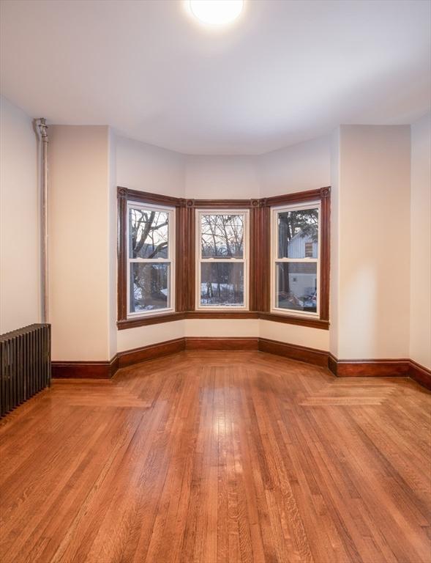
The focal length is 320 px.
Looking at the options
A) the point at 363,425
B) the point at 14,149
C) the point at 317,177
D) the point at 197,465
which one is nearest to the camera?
the point at 197,465

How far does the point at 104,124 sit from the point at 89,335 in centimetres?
240

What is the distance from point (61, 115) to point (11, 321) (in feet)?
7.18

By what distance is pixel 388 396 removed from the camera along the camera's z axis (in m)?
3.28

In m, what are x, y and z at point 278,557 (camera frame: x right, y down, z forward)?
(0.28, 1.24, 1.46)

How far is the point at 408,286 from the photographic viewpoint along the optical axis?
3762 mm

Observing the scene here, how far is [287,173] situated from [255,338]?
2.40 m

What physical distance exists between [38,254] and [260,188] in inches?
120

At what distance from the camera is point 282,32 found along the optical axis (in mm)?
2213

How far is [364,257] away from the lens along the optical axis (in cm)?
377

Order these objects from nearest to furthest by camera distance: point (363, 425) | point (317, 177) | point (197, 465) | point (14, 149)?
point (197, 465) → point (363, 425) → point (14, 149) → point (317, 177)

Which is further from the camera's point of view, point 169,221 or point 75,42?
point 169,221

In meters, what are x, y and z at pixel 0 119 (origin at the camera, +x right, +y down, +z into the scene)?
(-2.03, -1.53, 3.06)

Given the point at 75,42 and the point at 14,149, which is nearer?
the point at 75,42

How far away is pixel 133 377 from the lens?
149 inches

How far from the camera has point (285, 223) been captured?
4.63 m

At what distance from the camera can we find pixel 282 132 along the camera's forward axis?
12.7 ft

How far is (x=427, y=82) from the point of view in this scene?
2809 mm

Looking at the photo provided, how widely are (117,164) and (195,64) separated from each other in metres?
1.79

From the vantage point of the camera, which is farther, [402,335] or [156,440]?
[402,335]

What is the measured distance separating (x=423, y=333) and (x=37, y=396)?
162 inches

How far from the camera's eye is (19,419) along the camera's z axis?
276cm

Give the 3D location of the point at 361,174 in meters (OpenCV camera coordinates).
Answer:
(1.68, -1.23, 3.74)
